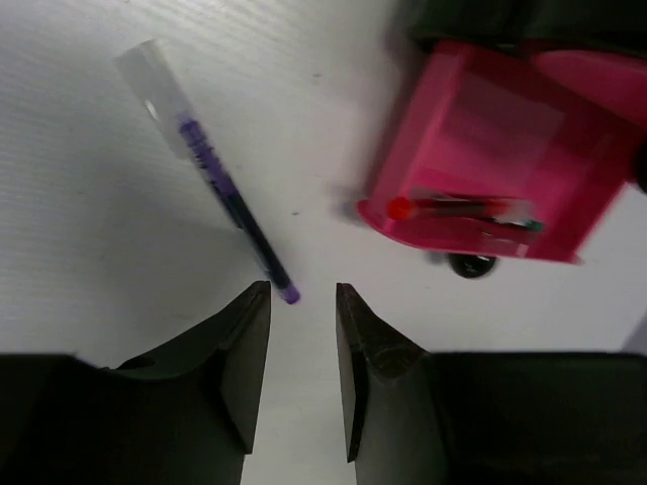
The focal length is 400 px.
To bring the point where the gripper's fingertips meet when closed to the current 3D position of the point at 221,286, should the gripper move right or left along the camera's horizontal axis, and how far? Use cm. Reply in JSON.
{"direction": "left", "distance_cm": 4.3}

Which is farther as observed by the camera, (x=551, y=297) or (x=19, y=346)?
(x=551, y=297)

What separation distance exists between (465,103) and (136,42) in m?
0.157

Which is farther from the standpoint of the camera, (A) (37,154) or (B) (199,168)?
(B) (199,168)

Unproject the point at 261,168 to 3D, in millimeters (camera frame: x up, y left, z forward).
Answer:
(37, 26, 186)

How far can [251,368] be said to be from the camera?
10.2cm

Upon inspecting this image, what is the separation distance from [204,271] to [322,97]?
0.101 meters

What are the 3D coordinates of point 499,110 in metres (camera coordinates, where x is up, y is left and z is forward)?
(0.076, -0.102, 0.219)

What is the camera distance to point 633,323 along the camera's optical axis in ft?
1.530

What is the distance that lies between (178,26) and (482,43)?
0.113 metres

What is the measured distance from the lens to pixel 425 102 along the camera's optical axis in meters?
0.171

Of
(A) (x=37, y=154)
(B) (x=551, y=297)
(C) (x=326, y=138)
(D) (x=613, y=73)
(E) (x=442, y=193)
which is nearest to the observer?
(D) (x=613, y=73)

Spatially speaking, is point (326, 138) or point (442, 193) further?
point (442, 193)

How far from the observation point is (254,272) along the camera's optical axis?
8.28 inches

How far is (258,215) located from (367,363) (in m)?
0.133

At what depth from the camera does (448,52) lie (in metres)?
0.160

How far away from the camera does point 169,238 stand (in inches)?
7.19

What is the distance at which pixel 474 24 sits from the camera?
0.139 meters

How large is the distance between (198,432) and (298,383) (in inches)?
8.35

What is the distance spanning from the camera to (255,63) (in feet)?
0.538

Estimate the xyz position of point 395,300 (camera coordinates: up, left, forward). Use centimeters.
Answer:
(-3.7, -5.4, 26.8)

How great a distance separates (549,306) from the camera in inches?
14.25

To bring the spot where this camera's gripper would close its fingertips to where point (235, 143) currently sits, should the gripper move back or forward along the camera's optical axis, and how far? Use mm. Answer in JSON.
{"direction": "forward", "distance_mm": 26}

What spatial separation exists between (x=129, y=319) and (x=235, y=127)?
0.346 ft

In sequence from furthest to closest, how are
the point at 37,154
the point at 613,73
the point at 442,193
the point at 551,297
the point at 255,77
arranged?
the point at 551,297, the point at 442,193, the point at 255,77, the point at 37,154, the point at 613,73

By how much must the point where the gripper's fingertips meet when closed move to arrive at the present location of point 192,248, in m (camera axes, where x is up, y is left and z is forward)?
(0.016, 0.054, 0.040)

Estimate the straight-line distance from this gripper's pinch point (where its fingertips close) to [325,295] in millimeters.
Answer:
91
